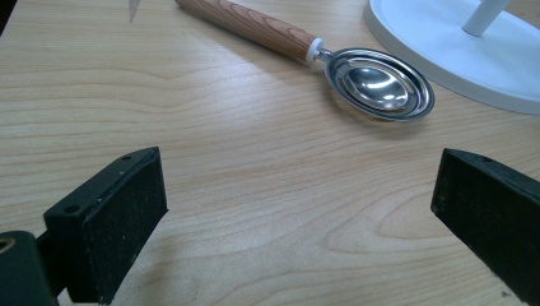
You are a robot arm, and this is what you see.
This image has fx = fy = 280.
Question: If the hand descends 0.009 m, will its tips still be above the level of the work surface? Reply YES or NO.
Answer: YES

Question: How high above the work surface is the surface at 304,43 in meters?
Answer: It's 0.02 m up.

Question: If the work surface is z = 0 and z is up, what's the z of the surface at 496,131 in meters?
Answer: It's 0.00 m up.

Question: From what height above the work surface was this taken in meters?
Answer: It's 0.11 m up.

